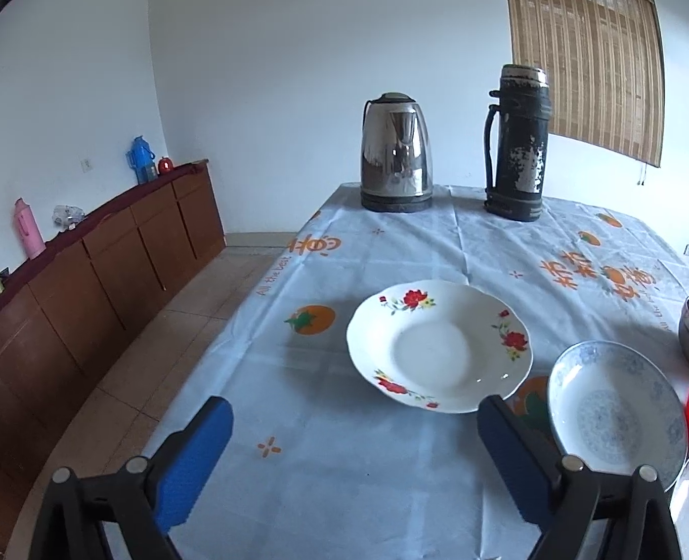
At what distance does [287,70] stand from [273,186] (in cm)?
85.8

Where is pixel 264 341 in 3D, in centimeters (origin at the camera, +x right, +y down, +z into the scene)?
(-8.9, 6.7, 33.1)

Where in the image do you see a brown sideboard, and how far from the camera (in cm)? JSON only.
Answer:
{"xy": [110, 270], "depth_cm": 142.6}

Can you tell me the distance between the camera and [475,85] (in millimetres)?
1423

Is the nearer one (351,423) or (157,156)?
(351,423)

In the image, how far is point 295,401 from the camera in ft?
0.853

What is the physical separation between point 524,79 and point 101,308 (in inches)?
80.10

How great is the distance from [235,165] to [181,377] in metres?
1.565

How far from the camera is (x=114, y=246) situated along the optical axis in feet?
4.707

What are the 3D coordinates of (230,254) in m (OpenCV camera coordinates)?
(-0.932, -0.218, 2.412)

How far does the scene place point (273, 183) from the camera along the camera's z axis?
2.140 meters

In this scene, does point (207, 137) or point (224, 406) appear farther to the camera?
point (207, 137)

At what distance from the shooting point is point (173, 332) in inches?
64.85

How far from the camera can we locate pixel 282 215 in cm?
227.8

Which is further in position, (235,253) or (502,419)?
(235,253)

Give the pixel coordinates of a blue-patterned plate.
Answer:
[616, 411]

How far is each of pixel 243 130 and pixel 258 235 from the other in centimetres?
85.1

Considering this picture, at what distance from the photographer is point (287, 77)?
1.678 metres

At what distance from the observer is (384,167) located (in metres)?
0.595
